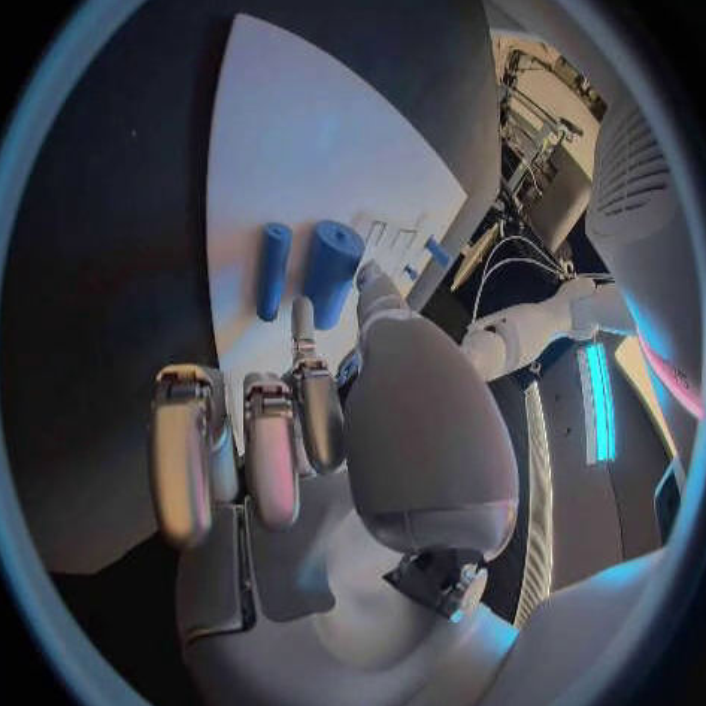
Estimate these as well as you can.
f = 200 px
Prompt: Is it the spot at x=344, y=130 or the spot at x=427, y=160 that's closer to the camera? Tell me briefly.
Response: the spot at x=344, y=130

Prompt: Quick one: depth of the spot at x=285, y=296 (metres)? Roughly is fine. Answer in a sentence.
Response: I'd estimate 0.14 metres.

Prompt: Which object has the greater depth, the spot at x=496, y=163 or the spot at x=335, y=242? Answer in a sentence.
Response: The spot at x=496, y=163 sits farther back.

